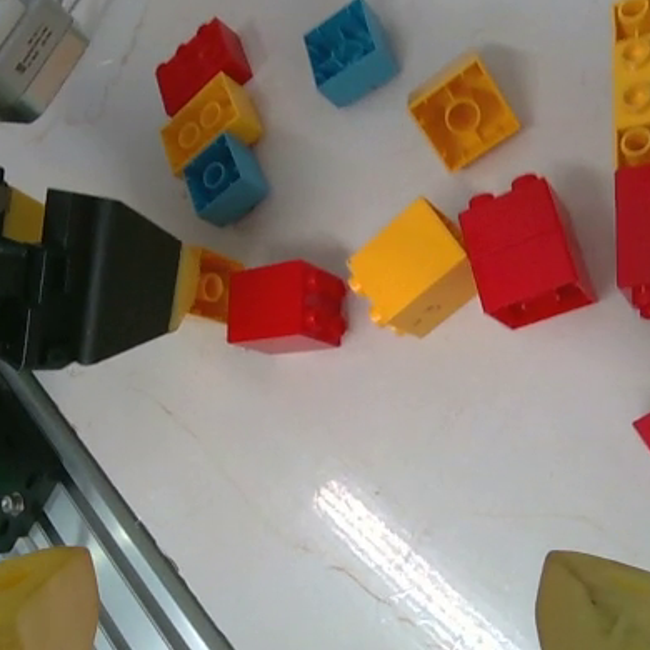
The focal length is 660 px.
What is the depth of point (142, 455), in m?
0.343
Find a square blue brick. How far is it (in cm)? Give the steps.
Position in the image: (350, 54)
Edges: (328, 21), (370, 91)
Span in the image = √((370 − 328)² + (91 − 21)²) = 82 px
Physical span ≈ 3.7 cm
Distance = focal length × physical span ÷ span in the image = 660 × 3.7 ÷ 82 = 29.8 cm
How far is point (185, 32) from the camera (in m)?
0.383
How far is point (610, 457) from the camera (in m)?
0.218
